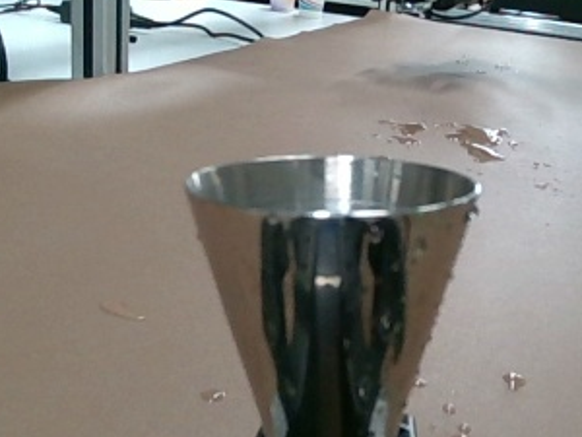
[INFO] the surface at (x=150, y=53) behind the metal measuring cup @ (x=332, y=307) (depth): 941 millimetres.
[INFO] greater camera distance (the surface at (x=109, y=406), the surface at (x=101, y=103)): The surface at (x=101, y=103).
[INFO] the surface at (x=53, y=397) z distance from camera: 276 millimetres.
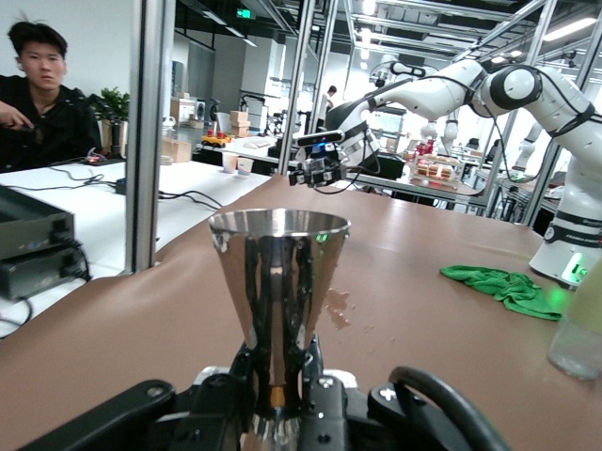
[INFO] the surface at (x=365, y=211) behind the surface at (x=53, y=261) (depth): 829 millimetres.
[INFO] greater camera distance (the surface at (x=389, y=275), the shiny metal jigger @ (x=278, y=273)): The surface at (x=389, y=275).
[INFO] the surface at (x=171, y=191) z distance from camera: 1252 millimetres.
